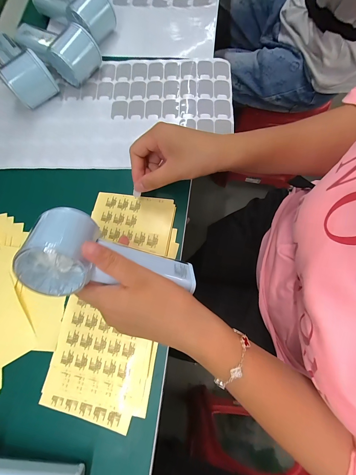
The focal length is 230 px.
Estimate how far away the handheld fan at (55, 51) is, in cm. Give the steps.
Edge pixels: (21, 24), (90, 77)
Physical size ≈ 13.5 cm
Apparent size = sqrt((90 - 21)^2 + (77 - 24)^2) = 87 px
Distance = focal length * physical size / apparent size = 230 * 13.5 / 87 = 35.7 cm
